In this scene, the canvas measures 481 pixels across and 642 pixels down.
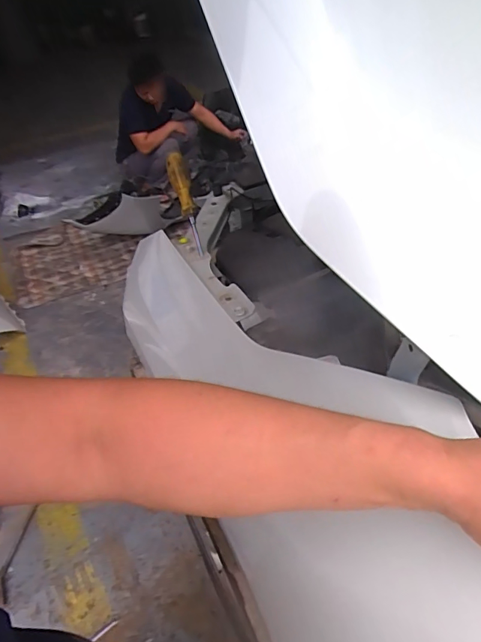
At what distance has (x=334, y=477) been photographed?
0.877 ft

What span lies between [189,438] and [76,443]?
0.235 feet

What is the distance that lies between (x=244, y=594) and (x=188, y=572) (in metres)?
0.85

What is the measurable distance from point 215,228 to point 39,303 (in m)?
1.60

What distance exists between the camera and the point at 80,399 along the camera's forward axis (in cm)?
28.9

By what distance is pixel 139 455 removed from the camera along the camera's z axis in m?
0.28

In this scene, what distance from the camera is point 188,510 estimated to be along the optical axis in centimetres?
29.4

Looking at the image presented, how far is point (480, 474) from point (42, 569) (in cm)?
145.1

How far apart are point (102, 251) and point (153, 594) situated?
5.816 ft

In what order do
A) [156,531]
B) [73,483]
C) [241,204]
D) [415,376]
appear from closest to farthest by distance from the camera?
[73,483] → [415,376] → [241,204] → [156,531]

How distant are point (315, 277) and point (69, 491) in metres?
0.41

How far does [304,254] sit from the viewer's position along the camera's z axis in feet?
3.23

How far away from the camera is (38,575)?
130.9 cm

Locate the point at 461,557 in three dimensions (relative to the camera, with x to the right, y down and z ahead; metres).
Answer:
(0.149, 0.159, 0.299)

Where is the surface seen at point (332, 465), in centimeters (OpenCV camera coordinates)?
(5.5, 8.7, 26.7)

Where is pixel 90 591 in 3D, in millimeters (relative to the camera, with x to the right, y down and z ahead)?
(-436, 789, 1296)

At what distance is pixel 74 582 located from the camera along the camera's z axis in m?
1.31

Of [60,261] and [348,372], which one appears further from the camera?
[60,261]

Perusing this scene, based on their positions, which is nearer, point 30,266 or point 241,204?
point 241,204

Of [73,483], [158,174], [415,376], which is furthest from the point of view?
[158,174]

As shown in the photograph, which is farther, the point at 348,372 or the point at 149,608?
the point at 149,608

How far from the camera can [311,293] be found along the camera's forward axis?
598 mm

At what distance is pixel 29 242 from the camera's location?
2585 mm
